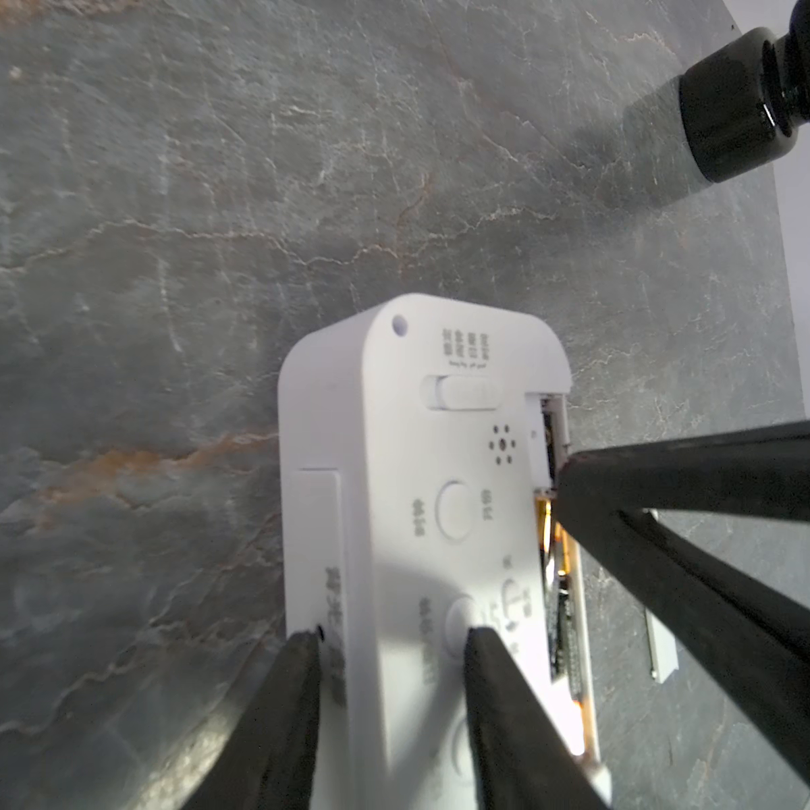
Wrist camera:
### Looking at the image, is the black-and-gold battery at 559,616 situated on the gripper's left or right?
right

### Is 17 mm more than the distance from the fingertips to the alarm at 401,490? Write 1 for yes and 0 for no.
0

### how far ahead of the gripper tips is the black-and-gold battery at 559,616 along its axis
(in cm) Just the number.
2.0

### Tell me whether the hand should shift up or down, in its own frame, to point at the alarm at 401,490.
up

